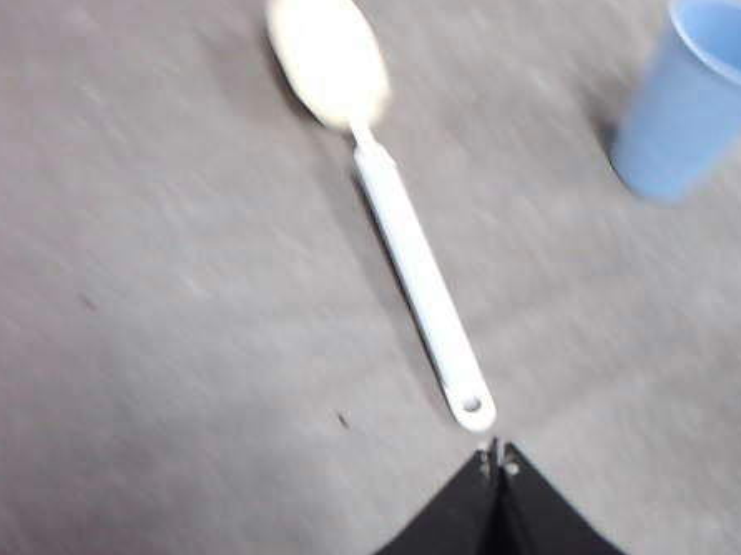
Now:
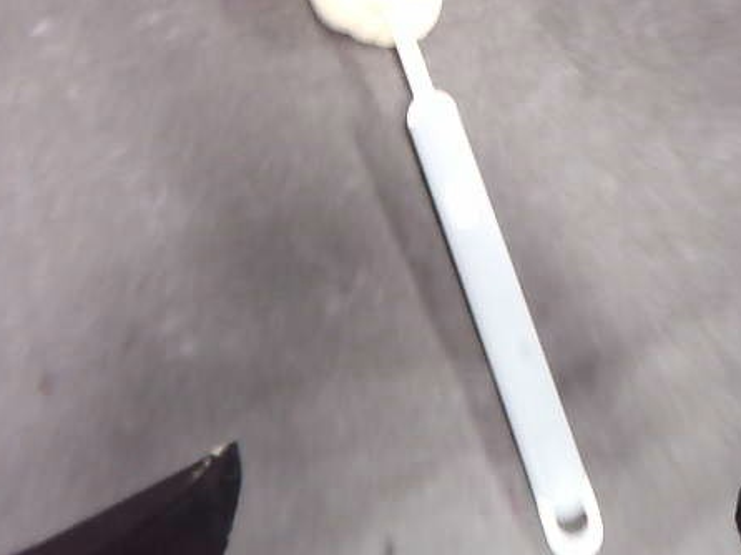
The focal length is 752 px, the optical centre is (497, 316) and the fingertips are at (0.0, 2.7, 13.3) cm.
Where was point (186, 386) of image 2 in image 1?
[195, 311]
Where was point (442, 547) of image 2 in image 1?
[379, 419]
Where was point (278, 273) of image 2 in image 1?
[262, 252]
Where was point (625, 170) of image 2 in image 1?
[500, 212]
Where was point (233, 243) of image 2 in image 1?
[230, 232]
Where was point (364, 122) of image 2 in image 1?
[323, 169]
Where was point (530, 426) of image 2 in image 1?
[443, 347]
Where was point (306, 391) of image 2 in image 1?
[280, 320]
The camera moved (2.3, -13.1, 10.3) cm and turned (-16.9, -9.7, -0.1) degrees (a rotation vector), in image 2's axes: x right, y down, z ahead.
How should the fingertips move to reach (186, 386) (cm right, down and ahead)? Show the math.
In image 1: (195, 311)
Lens distortion: small
With the camera's turn undone = (195, 311) rotated by (16.9, 9.7, 0.1) degrees = (326, 87)
Disparity in y = 87 - 386 = -299 px
Pixels from centre = 87 - 316 = -229 px
Depth = (focal length × move down - pixels from centre × move ahead) / disparity = (752 × (-13.1) - (-229) × 10.3) / (-299) = (-9851.2 - (-2358.7)) / (-299) = -7492.5 / (-299) = 25.1 cm
Right of the camera = (x - centre x) × depth / focal length = (186 - 497) × 25.1 / 752 = -10.4 cm
Down from the camera = (y - centre y) × depth / focal length = (386 - 316) × 25.1 / 752 = 2.3 cm
Offset = (right, down, depth) - fingertips = (-10.4, 2.3, 25.1) - (0.0, 2.7, 13.3) = (-10.4, -0.4, 11.8) cm
If I closed now, would that point be between the fingertips? no
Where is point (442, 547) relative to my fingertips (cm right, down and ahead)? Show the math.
In image 1: (379, 419)
Lens distortion: small
With the camera's turn undone = (379, 419) rotated by (16.9, 9.7, 0.1) degrees = (508, 195)
Disparity in y = 195 - 547 = -352 px
Pixels from centre = 195 - 316 = -121 px
Depth = (focal length × move down - pixels from centre × move ahead) / disparity = (752 × (-13.1) - (-121) × 10.3) / (-352) = (-9851.2 - (-1246.3)) / (-352) = -8604.9 / (-352) = 24.4 cm
Right of the camera = (x - centre x) × depth / focal length = (442 - 497) × 24.4 / 752 = -1.8 cm
Down from the camera = (y - centre y) × depth / focal length = (547 - 316) × 24.4 / 752 = 7.5 cm
Offset = (right, down, depth) - fingertips = (-1.8, 7.5, 24.4) - (0.0, 2.7, 13.3) = (-1.8, 4.8, 11.1) cm
If I closed now, would that point be between the fingertips? no
